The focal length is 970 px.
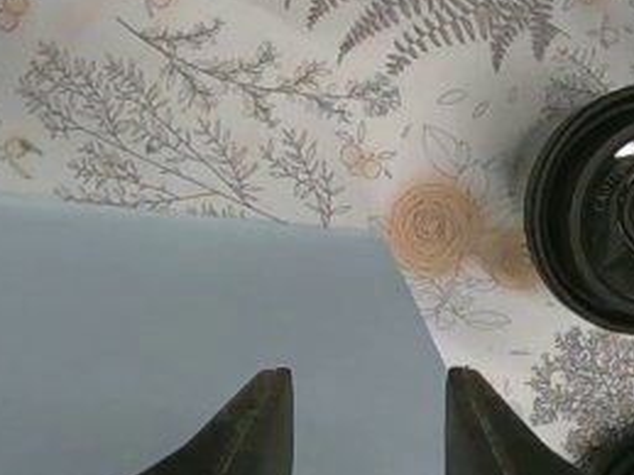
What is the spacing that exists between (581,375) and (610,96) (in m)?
0.165

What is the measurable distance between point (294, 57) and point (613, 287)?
6.61 inches

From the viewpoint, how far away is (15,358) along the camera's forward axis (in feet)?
0.735

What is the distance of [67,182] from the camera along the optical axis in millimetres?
416

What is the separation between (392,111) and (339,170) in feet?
0.112

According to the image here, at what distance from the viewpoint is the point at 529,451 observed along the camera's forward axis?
0.105m

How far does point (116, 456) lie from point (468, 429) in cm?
8.7

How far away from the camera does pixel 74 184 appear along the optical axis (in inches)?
16.38

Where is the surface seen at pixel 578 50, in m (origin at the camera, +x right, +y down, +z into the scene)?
(0.113, -0.080, 0.410)

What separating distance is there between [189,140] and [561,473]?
0.332 meters

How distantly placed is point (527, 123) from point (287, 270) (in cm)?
13.6

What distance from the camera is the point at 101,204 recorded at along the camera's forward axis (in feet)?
1.374

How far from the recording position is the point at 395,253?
1.396 ft

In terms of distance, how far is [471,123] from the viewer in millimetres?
415

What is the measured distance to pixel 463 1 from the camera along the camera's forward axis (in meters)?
0.405

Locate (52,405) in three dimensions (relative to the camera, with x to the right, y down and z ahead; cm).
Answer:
(-5.4, 3.5, 20.0)

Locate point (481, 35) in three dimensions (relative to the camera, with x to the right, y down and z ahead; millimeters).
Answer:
(70, -85, 408)

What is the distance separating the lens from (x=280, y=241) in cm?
40.2
